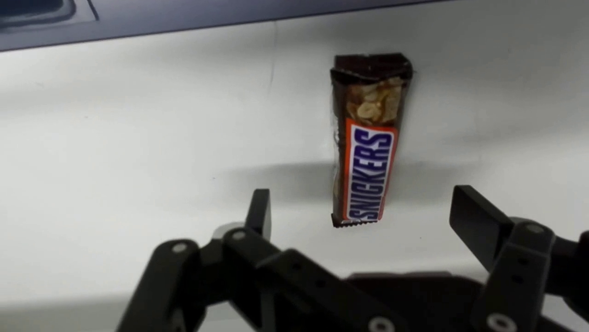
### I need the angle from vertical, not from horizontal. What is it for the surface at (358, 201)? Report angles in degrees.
89

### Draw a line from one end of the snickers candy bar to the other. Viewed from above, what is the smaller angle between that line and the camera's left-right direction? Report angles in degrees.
86

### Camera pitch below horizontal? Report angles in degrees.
44

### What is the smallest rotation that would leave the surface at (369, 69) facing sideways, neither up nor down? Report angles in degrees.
15

